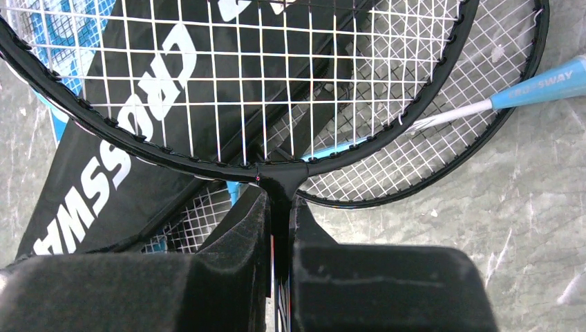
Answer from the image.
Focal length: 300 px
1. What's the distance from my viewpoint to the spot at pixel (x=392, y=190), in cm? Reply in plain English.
Seen from the camera, the spot at pixel (x=392, y=190) lies at a depth of 24.5 centimetres.
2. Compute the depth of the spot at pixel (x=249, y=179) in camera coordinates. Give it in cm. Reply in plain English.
The depth of the spot at pixel (x=249, y=179) is 11.9 centimetres.
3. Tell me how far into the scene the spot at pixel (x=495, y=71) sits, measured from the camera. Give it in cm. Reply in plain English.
The range from the camera to the spot at pixel (x=495, y=71) is 20.9 centimetres.
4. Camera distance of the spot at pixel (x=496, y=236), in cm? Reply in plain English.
Looking through the camera, the spot at pixel (x=496, y=236) is about 21.8 centimetres away.
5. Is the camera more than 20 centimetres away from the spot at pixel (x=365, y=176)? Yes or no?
Yes
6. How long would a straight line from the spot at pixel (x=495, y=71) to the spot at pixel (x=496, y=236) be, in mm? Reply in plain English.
The distance of the spot at pixel (x=495, y=71) from the spot at pixel (x=496, y=236) is about 119 millimetres.
